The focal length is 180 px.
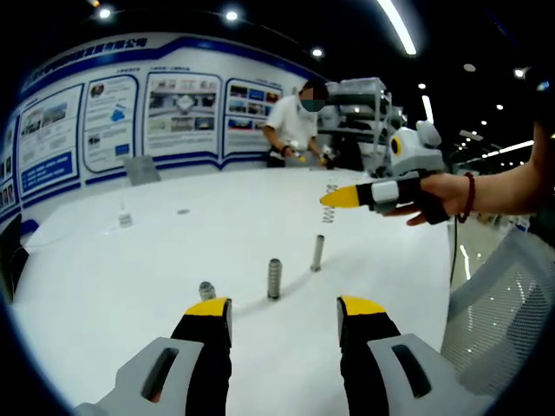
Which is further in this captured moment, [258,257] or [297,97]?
[297,97]

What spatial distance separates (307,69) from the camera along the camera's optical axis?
8.520 feet

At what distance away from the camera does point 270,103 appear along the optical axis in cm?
240.0

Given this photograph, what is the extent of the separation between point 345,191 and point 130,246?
39.8cm

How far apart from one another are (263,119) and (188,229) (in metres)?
2.48

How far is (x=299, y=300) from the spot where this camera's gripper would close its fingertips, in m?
0.11

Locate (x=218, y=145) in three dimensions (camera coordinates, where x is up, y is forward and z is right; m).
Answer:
(0.855, 2.137, -0.792)

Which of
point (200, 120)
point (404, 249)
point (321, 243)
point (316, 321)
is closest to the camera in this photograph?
point (316, 321)

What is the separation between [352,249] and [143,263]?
0.39 metres

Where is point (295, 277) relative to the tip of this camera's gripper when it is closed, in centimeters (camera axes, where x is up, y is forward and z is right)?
(-3.6, 14.0, 1.7)

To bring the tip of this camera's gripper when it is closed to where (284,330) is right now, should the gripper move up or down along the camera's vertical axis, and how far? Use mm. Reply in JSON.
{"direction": "down", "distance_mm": 69}

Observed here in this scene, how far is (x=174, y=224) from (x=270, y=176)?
0.71 meters

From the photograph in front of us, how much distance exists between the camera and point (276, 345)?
151 millimetres

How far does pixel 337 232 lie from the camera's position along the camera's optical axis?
403 mm

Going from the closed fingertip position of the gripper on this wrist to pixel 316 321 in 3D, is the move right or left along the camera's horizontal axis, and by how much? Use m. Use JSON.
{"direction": "right", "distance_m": 0.036}

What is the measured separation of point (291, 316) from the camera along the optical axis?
0.619 feet

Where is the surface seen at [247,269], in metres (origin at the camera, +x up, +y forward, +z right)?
(-0.086, 0.268, -0.051)

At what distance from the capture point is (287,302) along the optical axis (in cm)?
21.0

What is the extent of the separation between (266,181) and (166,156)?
1.58 m

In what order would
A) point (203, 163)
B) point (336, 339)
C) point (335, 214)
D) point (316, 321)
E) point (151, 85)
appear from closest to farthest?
point (336, 339) < point (316, 321) < point (335, 214) < point (151, 85) < point (203, 163)

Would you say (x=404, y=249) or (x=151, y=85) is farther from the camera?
(x=151, y=85)

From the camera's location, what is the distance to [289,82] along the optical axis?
247.4cm

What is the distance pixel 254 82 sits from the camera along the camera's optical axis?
2.10 meters

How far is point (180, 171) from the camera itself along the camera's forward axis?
6.301ft

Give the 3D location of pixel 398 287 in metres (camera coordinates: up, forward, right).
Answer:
(-0.115, 0.225, 0.180)

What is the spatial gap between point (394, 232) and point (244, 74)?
2.60 m

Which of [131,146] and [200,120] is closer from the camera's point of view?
[131,146]
